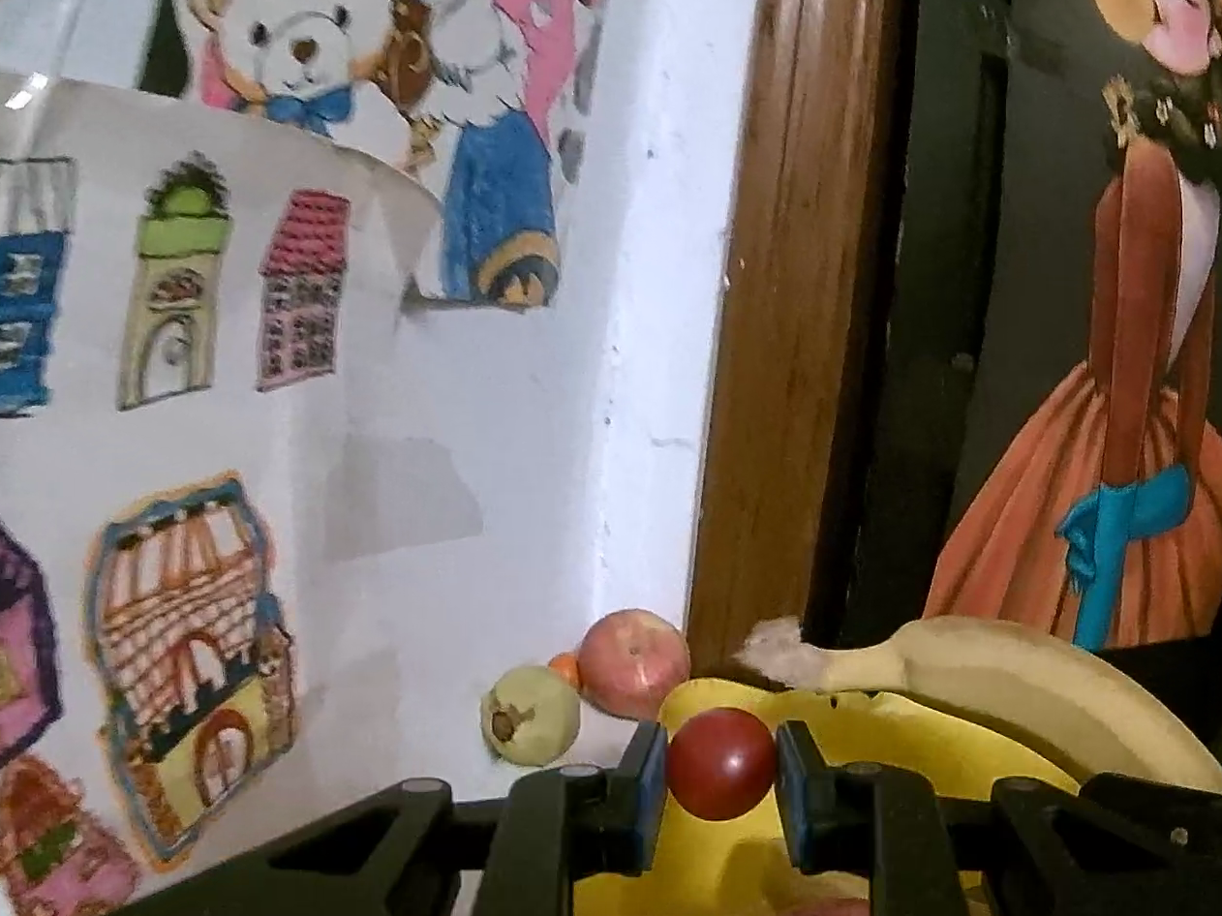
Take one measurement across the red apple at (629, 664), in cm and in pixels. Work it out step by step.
True span ≈ 6.5 cm
Opposite edges: (596, 706), (665, 620)
Span in pixels = √((665 - 596)² + (706 - 620)²) = 110 px
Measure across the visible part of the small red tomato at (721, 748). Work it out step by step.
True span ≈ 2.2 cm
Opposite edges: (721, 708), (721, 820)
Span in pixels = 820 - 708 = 112 px
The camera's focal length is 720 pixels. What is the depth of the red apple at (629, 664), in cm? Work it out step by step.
Distance = focal length · true span / span in pixels = 720 · 6.5 / 110 = 42.5 cm
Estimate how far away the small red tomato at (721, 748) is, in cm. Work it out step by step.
Distance = focal length · true span / span in pixels = 720 · 2.2 / 112 = 14.1 cm
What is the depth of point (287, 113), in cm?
15.3
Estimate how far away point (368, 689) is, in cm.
25.7
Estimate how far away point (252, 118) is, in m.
0.138
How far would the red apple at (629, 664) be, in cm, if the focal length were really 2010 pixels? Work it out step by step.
Distance = focal length · true span / span in pixels = 2010 · 6.5 / 110 = 118.8 cm
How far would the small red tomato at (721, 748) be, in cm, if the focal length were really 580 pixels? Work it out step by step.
Distance = focal length · true span / span in pixels = 580 · 2.2 / 112 = 11.4 cm
